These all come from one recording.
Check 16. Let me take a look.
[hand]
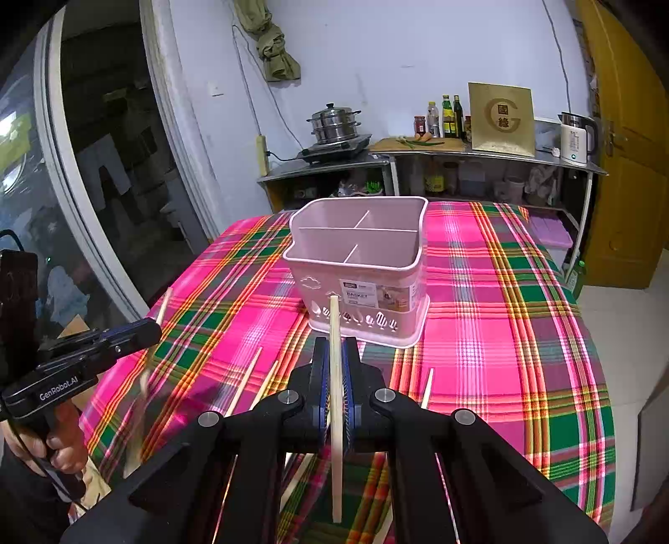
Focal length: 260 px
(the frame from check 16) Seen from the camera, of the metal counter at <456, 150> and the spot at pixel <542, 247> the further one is the metal counter at <456, 150>.
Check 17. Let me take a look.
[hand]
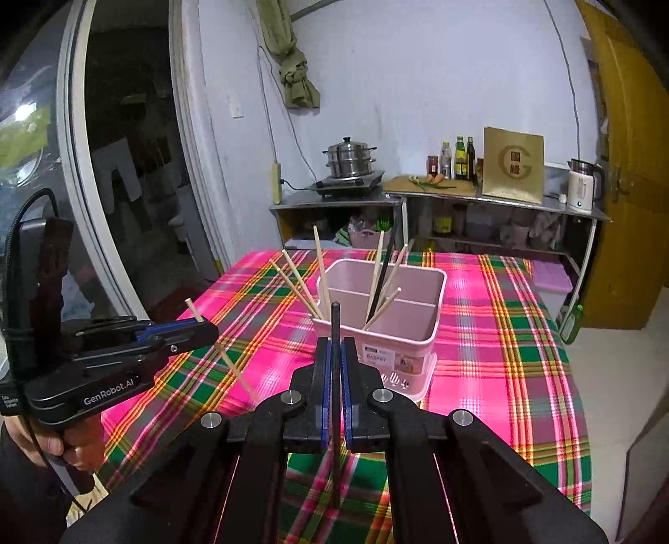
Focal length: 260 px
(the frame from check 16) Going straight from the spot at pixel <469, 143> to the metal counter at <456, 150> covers 0.193 meters.
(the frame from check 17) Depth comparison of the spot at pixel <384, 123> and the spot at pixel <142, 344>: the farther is the spot at pixel <384, 123>.
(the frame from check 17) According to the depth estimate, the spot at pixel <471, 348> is 0.337 meters from the camera.
